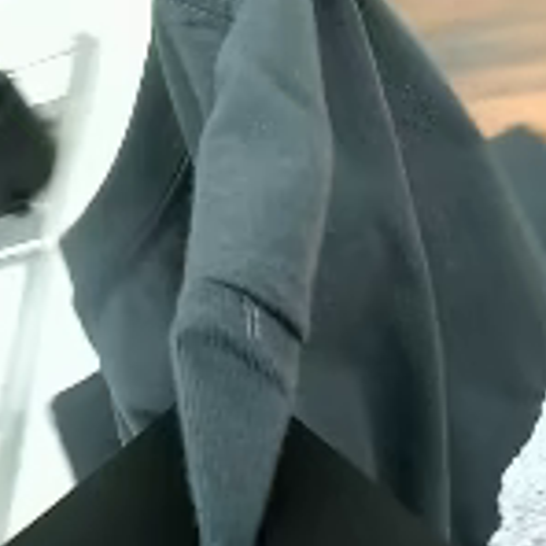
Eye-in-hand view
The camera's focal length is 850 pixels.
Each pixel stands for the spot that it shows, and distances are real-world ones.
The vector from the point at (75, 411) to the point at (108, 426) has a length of 3.1 cm.
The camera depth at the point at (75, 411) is 52.3 cm.
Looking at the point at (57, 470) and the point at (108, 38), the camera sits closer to the point at (57, 470).
